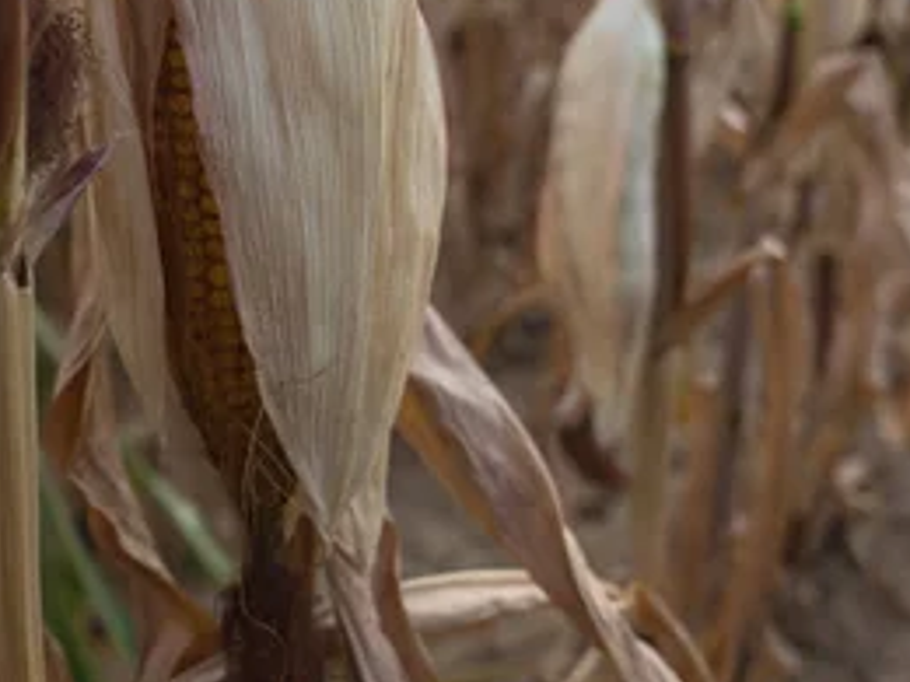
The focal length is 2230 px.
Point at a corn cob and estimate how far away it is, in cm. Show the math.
Position in the image: (208, 309)
Edge pixels: (169, 33), (257, 529)
Apparent size = √((257 − 169)² + (529 − 33)²) = 504 px
True size ≈ 11.9 cm
Depth = focal length × true size / apparent size = 2230 × 11.9 / 504 = 52.7 cm
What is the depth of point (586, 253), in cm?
80.9
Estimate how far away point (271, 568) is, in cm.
55.2
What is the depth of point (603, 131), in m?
0.808
